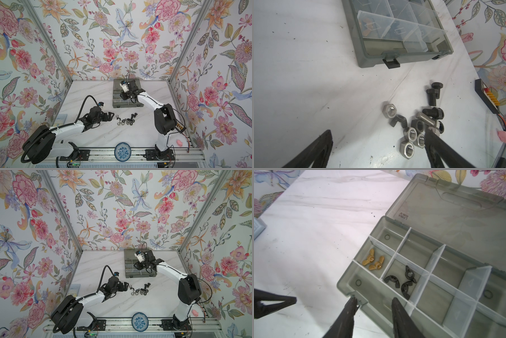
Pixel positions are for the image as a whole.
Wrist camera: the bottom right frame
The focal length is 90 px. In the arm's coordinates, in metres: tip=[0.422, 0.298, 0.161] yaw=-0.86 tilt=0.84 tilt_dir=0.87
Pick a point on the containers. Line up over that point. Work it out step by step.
Containers: at (422, 256)
Going straight down, the gripper lands at: (382, 293)
Error right in the picture: about 0.103 m
Error up in the picture: about 0.079 m
Picture right, in the arm's axes = (cos(yaw), sin(yaw)) = (cos(-0.86), sin(-0.86)) = (0.652, -0.758)
Picture up, in the arm's axes = (-sin(yaw), cos(yaw)) = (0.758, 0.652)
Move = error right * picture right + error up * picture up = 0.103 * (0.652, -0.758) + 0.079 * (0.758, 0.652) = (0.127, -0.027) m
New position = tip + move = (0.422, 0.298) + (0.127, -0.027) = (0.549, 0.271) m
Distance to move = sqrt(0.127^2 + (-0.027)^2) = 0.130 m
Already lined up (within 0.02 m)? 0.130 >= 0.02, so no
